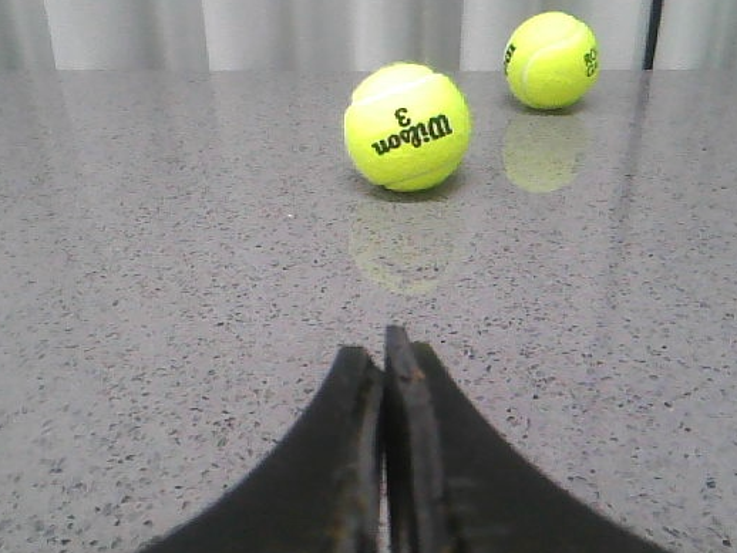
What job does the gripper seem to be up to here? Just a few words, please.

Probably reaching for a tennis ball

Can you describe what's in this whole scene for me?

Two bright yellow-green tennis balls sit on a shiny, speckled grey surface, with the nearer one marked "Wilson" and "3". A pale paneled backdrop stands behind them. A dark, blurry gripper pokes in from the bottom of the view.

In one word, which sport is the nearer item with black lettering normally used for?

Tennis

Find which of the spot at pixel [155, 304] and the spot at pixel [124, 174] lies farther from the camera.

The spot at pixel [124, 174]

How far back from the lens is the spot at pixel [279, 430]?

229 millimetres

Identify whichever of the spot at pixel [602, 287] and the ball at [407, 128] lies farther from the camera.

The ball at [407, 128]

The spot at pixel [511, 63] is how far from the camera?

509 millimetres

